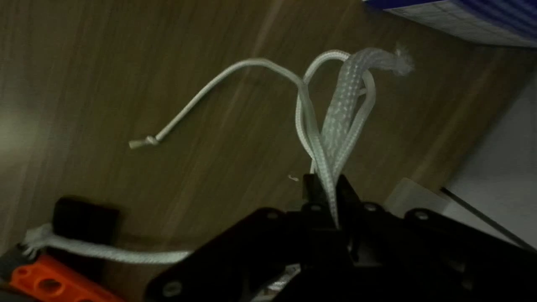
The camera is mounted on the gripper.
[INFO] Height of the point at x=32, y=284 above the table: 43 millimeters
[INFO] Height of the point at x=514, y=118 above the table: 19 millimeters
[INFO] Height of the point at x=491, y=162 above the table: 31 millimeters
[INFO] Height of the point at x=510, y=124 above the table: 20 millimeters
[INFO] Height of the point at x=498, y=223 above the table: 87 millimeters
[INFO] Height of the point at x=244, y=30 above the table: 0 millimeters
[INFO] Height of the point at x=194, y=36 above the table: 0 millimeters
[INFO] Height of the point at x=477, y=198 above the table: 44 millimeters
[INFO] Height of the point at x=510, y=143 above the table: 36 millimeters
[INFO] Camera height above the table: 354 millimeters
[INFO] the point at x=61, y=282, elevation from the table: 39 millimeters
